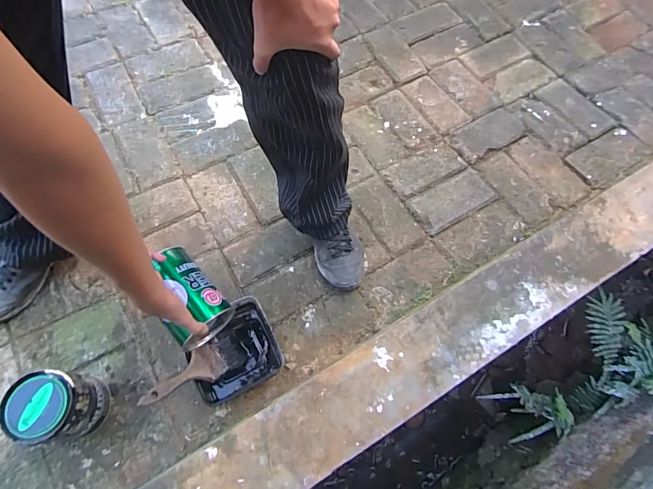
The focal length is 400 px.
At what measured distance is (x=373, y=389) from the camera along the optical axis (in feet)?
2.032

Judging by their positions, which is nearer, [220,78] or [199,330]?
[199,330]

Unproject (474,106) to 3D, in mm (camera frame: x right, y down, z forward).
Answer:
(407, -381, 1093)

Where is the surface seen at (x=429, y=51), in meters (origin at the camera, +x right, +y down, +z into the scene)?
(0.307, -0.572, 1.176)

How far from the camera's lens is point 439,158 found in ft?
3.333

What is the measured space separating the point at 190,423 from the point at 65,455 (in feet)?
0.703

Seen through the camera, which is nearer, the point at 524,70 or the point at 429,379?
the point at 429,379

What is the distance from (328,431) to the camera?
23.34 inches

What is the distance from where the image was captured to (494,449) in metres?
0.995

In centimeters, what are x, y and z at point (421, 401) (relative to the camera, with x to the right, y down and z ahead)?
(14.7, 24.3, 61.5)

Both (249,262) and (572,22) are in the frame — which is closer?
(249,262)

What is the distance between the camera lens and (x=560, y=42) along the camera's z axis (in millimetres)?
1228

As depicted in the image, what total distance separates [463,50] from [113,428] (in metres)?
1.291

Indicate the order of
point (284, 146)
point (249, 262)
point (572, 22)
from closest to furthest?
point (284, 146) < point (249, 262) < point (572, 22)

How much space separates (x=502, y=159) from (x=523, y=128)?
0.414 ft

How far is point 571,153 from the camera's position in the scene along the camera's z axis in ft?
3.338

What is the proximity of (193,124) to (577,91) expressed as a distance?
3.423 ft

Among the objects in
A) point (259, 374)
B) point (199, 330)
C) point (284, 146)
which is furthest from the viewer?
point (259, 374)

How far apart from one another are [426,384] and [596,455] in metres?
0.404

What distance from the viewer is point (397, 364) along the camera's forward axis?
633 millimetres

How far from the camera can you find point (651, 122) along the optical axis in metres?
1.047

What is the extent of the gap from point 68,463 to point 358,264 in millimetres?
633

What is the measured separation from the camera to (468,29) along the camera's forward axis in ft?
4.002
